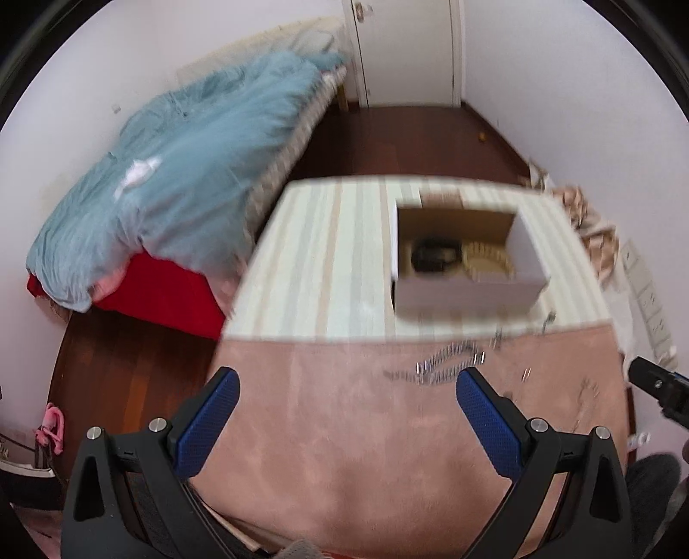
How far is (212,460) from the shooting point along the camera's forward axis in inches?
9.23

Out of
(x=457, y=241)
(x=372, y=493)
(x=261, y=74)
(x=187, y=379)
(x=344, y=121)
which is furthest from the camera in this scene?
(x=344, y=121)

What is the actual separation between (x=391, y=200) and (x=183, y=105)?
6.070 feet

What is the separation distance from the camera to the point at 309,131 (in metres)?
0.772

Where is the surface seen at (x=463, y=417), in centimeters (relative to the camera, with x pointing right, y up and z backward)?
(12.2, -13.1, -23.3)

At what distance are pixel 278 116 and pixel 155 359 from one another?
3.177ft

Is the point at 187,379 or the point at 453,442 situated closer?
the point at 453,442

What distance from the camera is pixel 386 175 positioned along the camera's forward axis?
4.078 feet

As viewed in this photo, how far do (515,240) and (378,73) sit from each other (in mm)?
2233

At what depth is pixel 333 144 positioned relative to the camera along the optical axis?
1.536m

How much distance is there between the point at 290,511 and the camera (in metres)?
0.199

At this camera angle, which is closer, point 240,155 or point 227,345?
point 227,345

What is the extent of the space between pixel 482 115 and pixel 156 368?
8.277 feet

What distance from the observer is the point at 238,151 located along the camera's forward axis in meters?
0.419

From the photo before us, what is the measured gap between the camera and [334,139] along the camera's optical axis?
5.185ft

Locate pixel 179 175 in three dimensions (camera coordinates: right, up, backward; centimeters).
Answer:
(-28.3, 19.8, -35.0)

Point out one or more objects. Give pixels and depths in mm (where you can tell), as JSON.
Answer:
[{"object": "wooden bead bracelet", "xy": [488, 257]}, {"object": "pink mat", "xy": [344, 430], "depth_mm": 246}, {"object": "door", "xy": [405, 51]}, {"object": "blue duvet", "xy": [172, 193], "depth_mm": 337}, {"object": "open white cardboard box", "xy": [469, 296], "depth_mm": 268}, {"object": "black watch", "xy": [432, 255], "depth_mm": 315}]

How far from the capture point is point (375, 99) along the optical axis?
188.7cm
